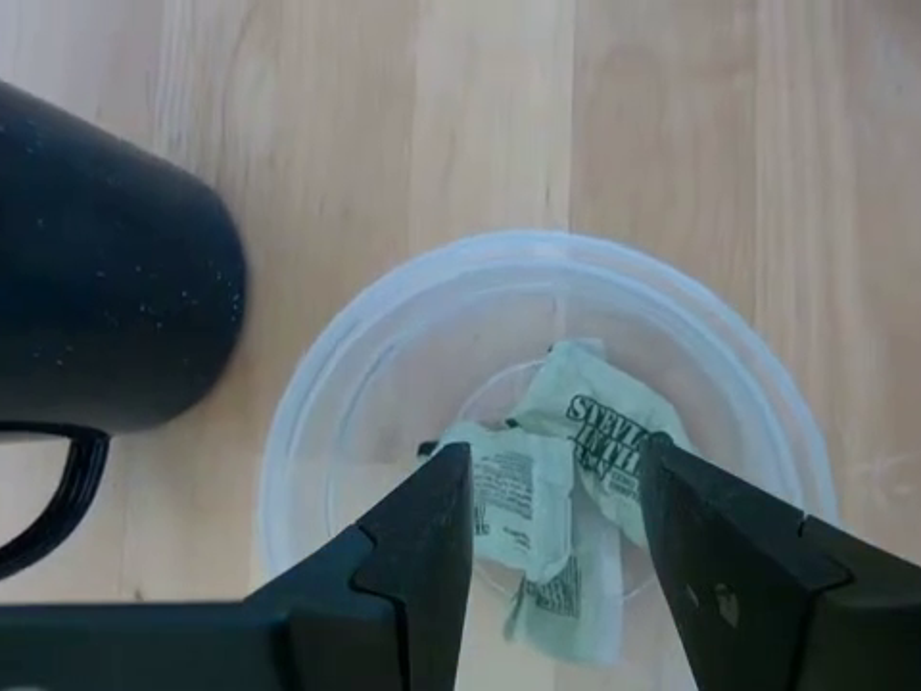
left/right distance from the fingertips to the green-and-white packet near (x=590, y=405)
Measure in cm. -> 1.3 right
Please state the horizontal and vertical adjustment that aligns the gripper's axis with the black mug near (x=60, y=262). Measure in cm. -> 10.2 left, then 2.9 up
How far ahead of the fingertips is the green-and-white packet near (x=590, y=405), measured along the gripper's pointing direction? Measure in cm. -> 4.5
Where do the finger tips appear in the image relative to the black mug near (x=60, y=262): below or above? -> below
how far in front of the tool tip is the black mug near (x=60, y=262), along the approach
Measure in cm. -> 3.1
